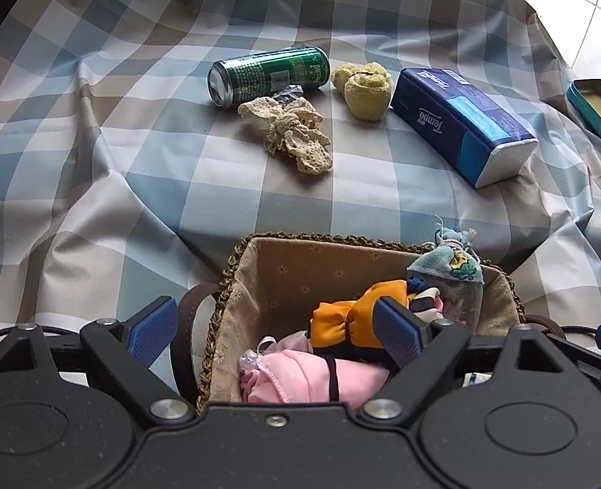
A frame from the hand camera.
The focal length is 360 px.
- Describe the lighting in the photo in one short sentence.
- Soft daylight lights the scene, with a very bright patch in the top right corner.
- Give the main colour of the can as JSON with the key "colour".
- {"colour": "green"}
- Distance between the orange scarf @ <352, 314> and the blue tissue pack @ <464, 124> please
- Around 241 millimetres, point to point.
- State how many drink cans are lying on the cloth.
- One can
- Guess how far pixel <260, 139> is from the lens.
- Close to 359 millimetres.
